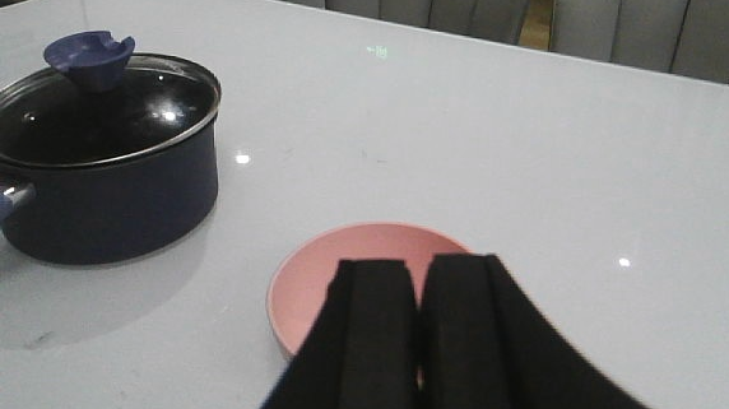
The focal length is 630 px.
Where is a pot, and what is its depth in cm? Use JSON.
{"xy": [108, 173], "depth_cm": 42.3}
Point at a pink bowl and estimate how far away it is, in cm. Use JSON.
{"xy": [296, 297], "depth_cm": 38.3}
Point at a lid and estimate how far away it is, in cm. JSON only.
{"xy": [55, 122], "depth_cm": 47.1}
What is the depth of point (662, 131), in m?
0.705
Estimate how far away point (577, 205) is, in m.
0.568
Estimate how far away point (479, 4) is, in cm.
137.9
